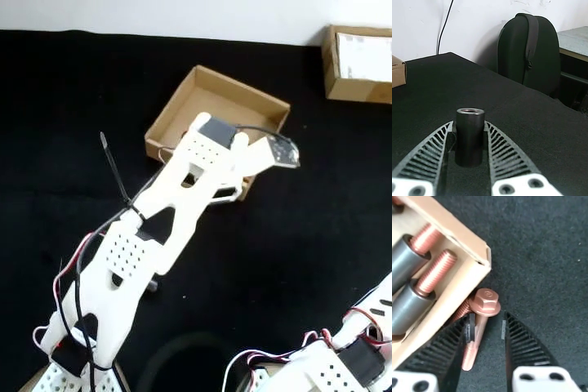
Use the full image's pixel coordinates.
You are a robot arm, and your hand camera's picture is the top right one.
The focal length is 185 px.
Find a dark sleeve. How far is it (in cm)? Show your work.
Position in the image: (469, 141)
Opposite edges: (457, 137), (482, 137)
Size in the image = 482 - 457 = 25 px
Real size: about 1.8 cm
Depth = focal length * real size / size in the image = 185 * 1.8 / 25 = 13.3 cm
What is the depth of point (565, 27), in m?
1.89
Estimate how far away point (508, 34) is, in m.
0.77
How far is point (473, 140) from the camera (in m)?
0.13
